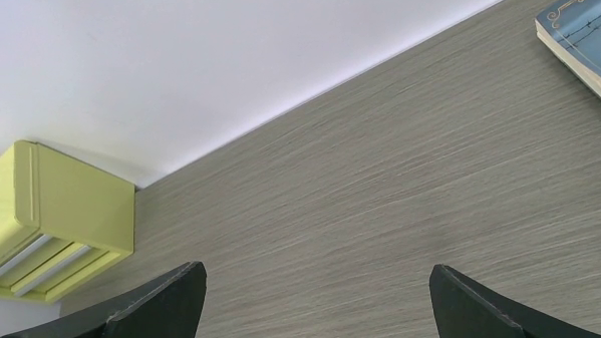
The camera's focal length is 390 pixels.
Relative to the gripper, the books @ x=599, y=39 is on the right.
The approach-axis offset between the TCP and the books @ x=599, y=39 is 25.8 cm.
